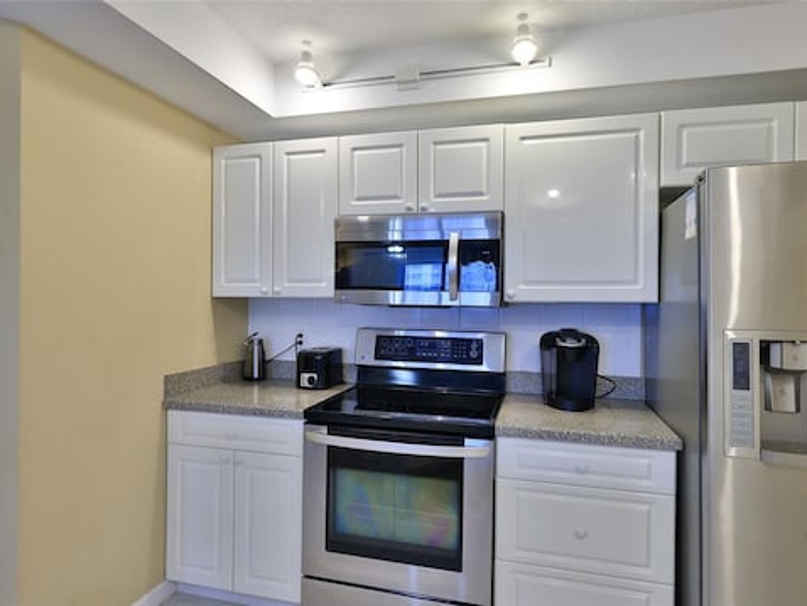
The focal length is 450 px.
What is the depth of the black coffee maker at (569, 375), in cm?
195.7
